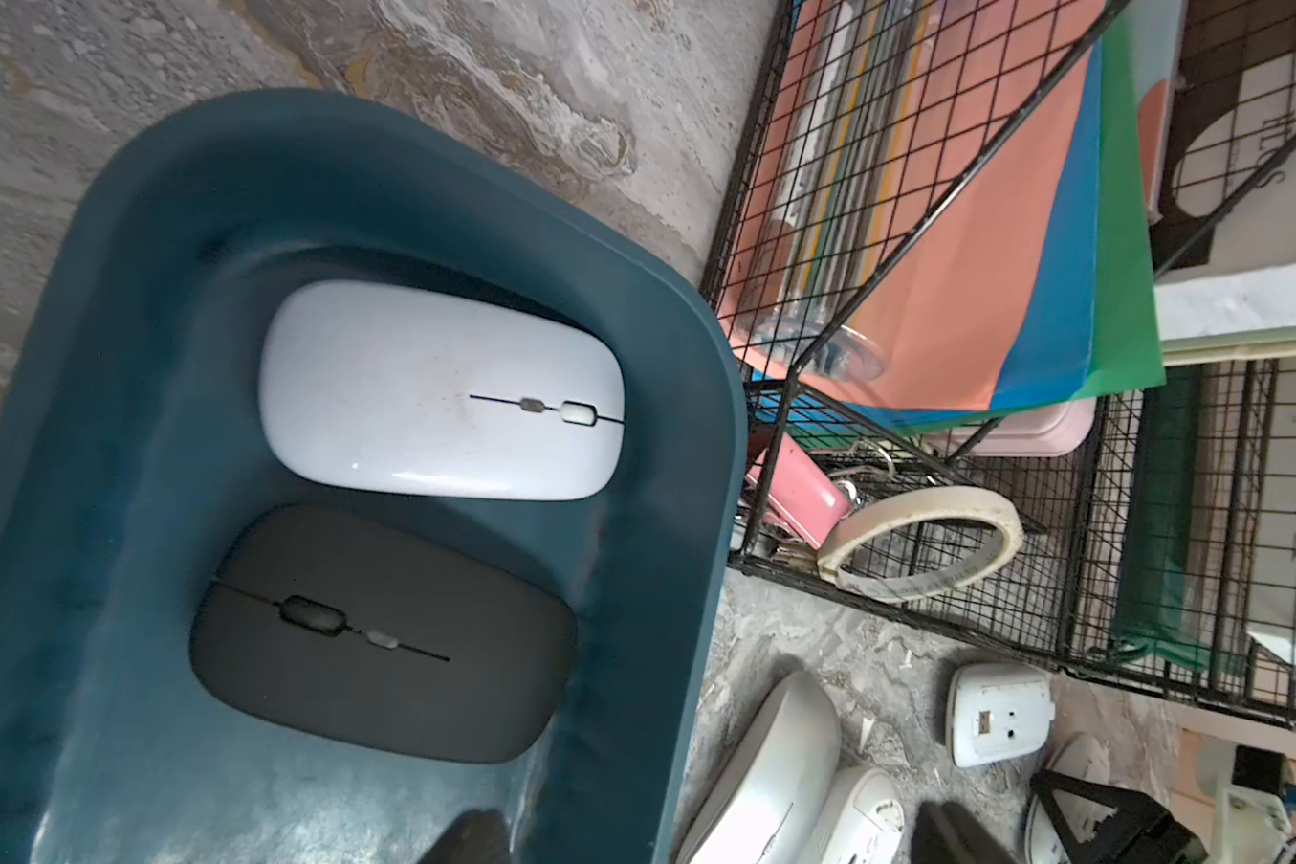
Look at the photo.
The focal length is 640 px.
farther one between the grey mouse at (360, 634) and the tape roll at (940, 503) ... The tape roll.
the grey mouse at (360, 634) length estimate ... 11 cm.
